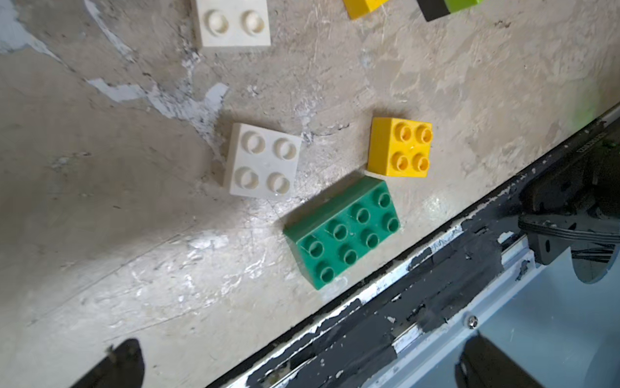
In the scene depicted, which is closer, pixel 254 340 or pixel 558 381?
pixel 254 340

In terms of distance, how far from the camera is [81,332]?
0.515 ft

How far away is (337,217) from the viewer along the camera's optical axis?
0.185m

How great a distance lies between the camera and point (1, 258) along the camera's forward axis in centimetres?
13.8

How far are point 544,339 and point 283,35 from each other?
350 millimetres

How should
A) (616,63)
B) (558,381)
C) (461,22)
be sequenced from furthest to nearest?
(558,381) → (616,63) → (461,22)

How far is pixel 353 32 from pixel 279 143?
8.3cm

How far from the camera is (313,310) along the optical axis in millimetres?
211

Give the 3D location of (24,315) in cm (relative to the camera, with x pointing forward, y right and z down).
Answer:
(14.6, -12.4, 4.9)

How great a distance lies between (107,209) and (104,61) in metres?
0.062

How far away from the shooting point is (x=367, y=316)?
230mm

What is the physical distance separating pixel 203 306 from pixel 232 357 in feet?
0.116

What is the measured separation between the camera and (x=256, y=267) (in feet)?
0.621

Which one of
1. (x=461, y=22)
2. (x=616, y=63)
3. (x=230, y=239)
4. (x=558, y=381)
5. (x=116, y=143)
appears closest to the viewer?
(x=116, y=143)

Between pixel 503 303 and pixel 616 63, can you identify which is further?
pixel 616 63

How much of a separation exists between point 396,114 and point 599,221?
9.77 inches

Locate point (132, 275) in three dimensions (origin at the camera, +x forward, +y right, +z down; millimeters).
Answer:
(162, -86, 37)

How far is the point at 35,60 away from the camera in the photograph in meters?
0.131

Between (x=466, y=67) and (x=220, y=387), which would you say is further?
(x=466, y=67)

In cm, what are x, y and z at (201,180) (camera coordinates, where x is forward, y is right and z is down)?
(16.8, -5.5, -0.7)

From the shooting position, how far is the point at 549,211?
11.06 inches

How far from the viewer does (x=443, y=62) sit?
0.726 ft

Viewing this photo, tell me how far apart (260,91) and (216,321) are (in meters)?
0.120
